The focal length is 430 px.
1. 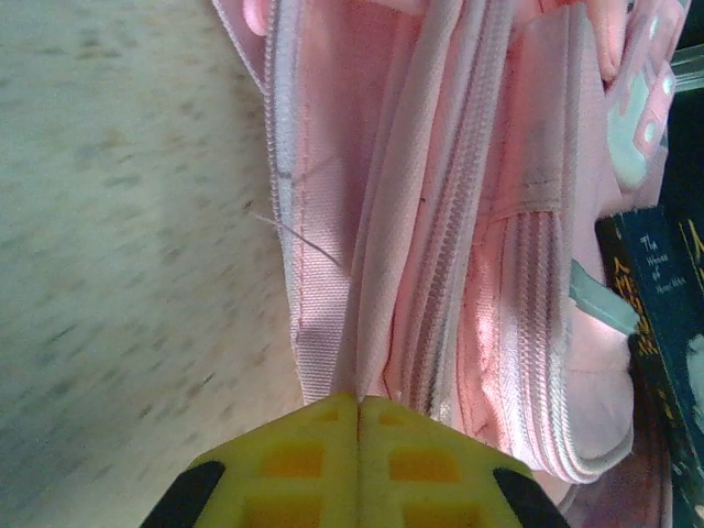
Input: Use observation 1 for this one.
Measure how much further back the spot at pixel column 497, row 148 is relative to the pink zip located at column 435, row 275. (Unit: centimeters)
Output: 2.2 centimeters behind.
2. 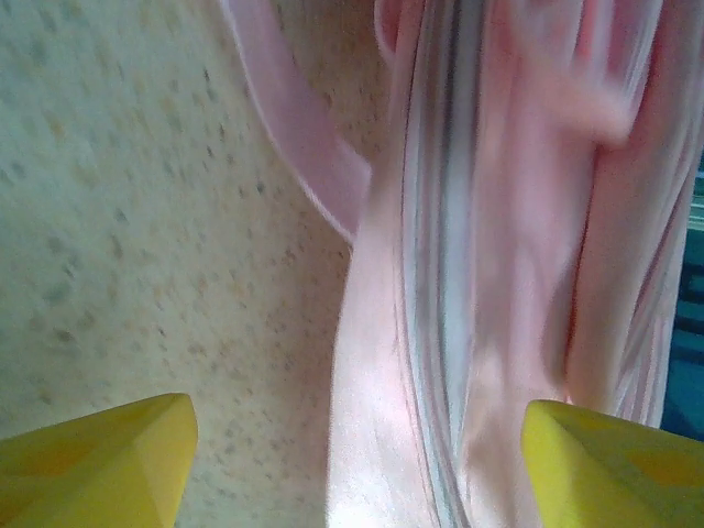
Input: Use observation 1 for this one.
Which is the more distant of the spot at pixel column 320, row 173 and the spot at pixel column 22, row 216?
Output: The spot at pixel column 320, row 173.
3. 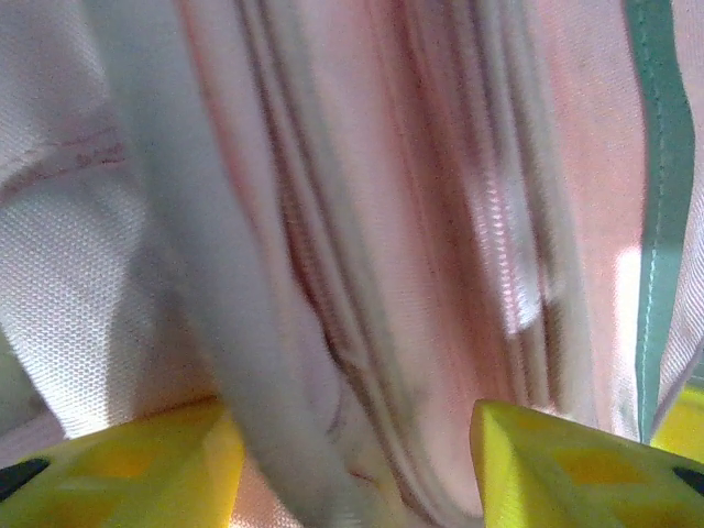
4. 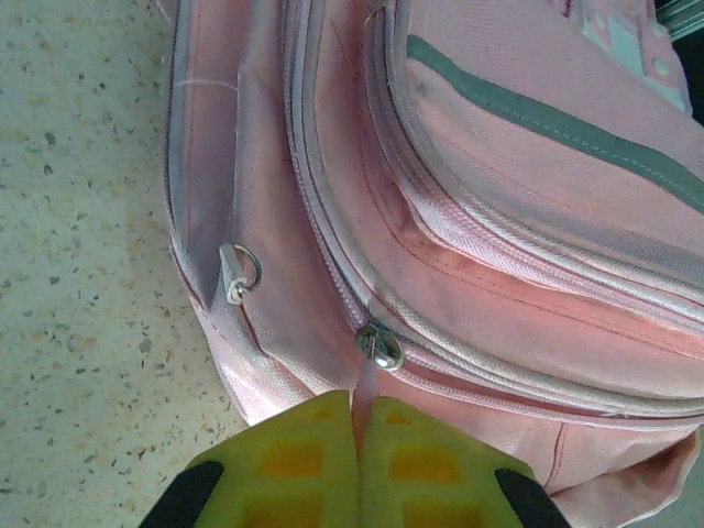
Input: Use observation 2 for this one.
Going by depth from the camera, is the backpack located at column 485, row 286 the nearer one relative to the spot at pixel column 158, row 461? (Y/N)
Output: N
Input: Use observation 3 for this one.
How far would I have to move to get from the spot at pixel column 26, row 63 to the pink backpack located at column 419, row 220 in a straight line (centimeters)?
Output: It's about 7.2 centimeters.
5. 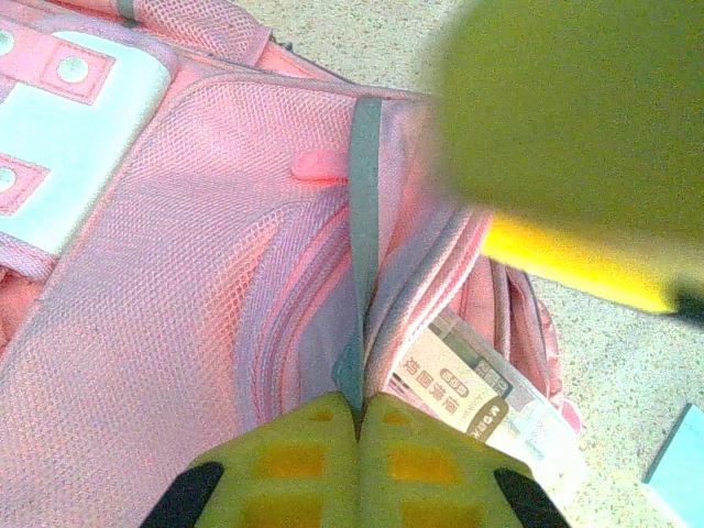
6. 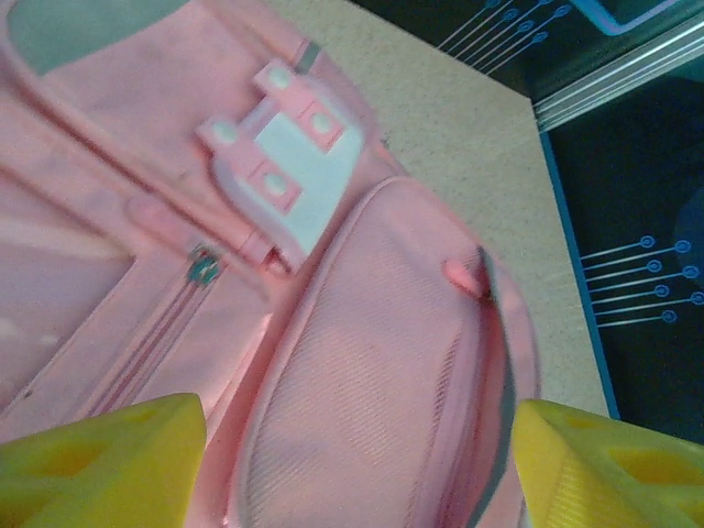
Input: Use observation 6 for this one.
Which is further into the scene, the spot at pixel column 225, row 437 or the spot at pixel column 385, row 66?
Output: The spot at pixel column 385, row 66 is deeper.
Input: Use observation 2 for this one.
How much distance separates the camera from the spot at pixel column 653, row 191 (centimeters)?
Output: 10.3 centimeters, roughly.
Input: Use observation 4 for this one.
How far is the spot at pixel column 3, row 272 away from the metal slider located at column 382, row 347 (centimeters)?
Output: About 12.8 centimeters apart.
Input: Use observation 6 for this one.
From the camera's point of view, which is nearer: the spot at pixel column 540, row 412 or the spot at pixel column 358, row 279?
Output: The spot at pixel column 540, row 412, by the look of it.
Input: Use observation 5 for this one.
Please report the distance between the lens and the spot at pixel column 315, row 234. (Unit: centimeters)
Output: It's about 14.2 centimeters away.
